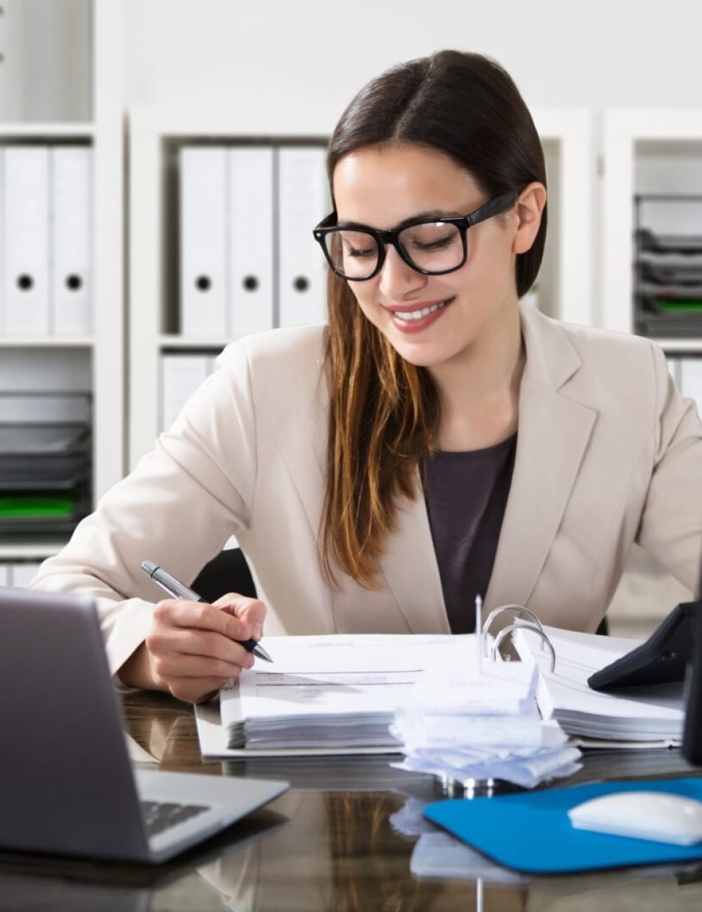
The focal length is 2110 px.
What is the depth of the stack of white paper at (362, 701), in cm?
210.7
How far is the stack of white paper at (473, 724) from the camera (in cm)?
165.7
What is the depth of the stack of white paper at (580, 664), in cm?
205.9
